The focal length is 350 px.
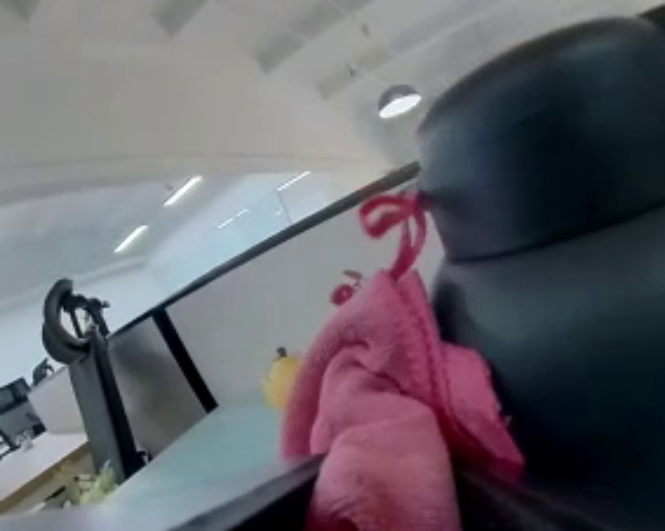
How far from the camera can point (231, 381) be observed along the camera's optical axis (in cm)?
71.9

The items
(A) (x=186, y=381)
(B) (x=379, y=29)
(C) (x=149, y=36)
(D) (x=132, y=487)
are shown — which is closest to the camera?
(D) (x=132, y=487)

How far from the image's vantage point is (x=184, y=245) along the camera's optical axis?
6.40 metres

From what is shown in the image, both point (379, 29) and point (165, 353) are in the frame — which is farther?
point (379, 29)

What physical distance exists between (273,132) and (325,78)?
1445 mm

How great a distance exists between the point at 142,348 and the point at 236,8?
3687 millimetres

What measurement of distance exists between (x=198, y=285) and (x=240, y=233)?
17.589ft

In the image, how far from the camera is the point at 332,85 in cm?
519.6

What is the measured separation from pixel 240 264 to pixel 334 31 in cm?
443.3

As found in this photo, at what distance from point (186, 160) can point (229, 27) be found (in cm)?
166.0

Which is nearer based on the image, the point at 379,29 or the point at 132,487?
the point at 132,487

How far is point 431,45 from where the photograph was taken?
186.32 inches

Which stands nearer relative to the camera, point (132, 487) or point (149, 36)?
point (132, 487)

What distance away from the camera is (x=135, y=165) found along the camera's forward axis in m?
2.75

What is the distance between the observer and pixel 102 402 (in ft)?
2.12

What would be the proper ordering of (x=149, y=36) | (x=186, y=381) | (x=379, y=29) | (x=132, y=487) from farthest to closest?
(x=379, y=29) → (x=149, y=36) → (x=186, y=381) → (x=132, y=487)

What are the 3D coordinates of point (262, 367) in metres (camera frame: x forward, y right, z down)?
(0.657, -0.135, 0.191)

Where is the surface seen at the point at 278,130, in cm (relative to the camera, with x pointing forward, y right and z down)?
(442.6, -71.8, -171.7)

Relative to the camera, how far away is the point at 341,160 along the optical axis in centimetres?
560.7

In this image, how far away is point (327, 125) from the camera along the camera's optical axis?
5.49 metres

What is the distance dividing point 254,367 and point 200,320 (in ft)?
0.49

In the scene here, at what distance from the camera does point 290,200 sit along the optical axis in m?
5.69

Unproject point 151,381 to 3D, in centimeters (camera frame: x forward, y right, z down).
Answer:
(87.0, -47.5, 29.4)
